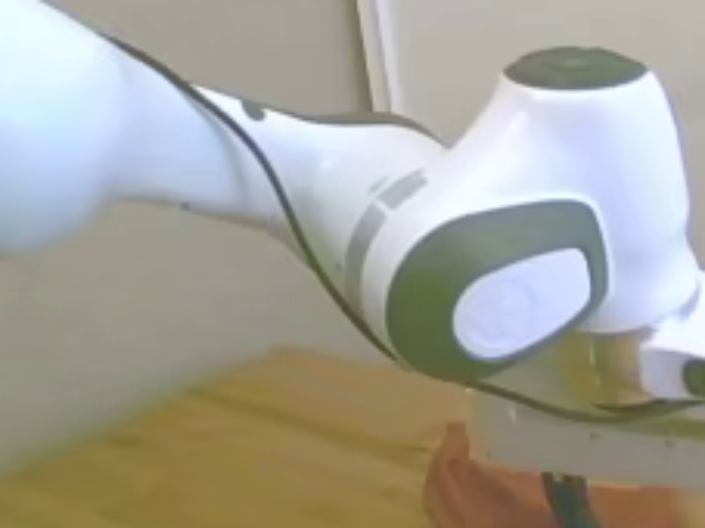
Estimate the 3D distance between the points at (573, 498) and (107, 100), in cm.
39.8
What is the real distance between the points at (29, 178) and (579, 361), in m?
0.303
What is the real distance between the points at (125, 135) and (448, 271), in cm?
15.2
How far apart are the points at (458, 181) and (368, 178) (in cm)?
6.4
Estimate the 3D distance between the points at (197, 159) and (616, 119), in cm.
20.1
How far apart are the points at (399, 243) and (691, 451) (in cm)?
22.0
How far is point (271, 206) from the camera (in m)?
0.626
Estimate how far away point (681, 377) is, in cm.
61.9
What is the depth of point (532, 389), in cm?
69.1
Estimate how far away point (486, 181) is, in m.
0.560
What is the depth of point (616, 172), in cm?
57.3
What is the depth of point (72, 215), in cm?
46.7
